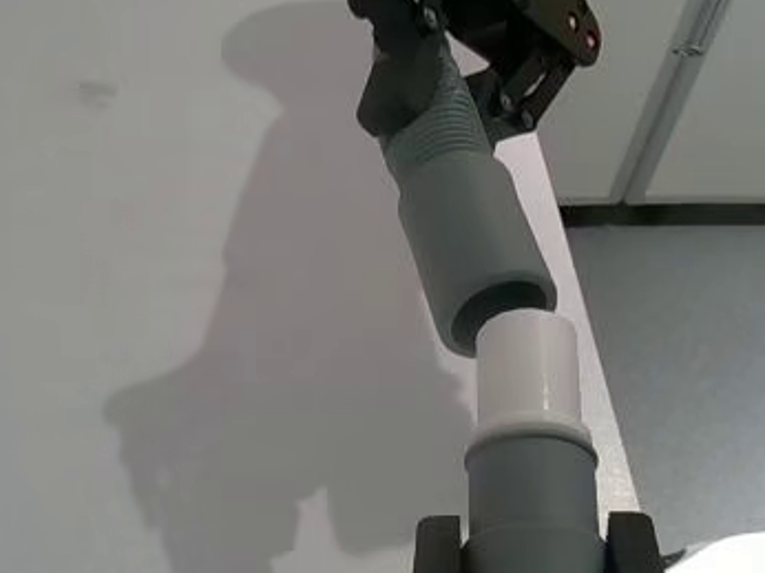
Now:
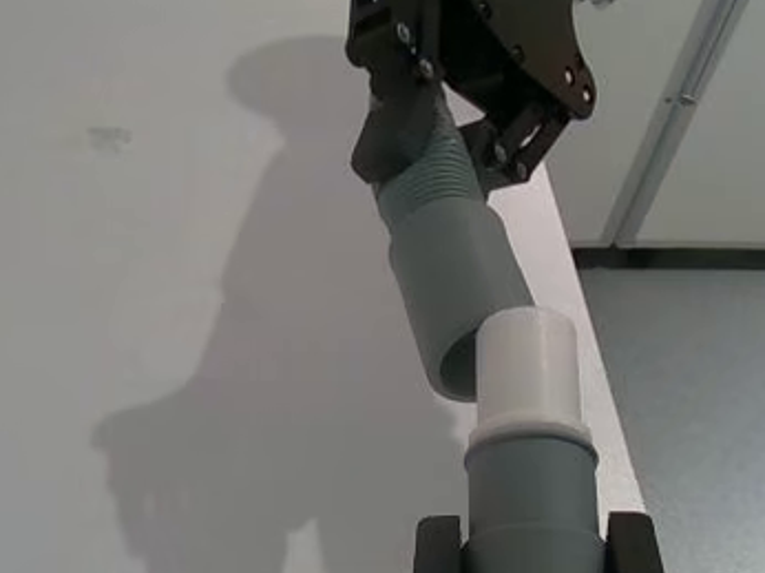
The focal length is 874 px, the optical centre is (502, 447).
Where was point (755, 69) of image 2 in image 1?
[764, 17]
